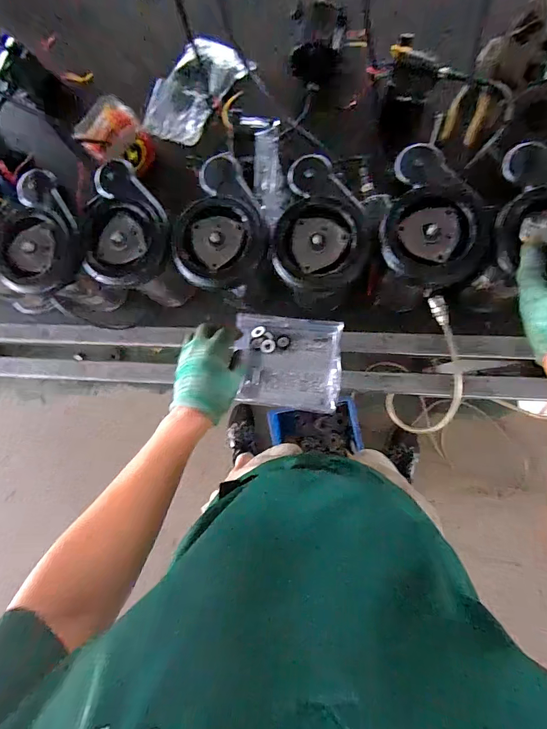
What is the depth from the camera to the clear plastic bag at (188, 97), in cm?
64.8
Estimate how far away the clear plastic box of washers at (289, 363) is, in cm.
59.0
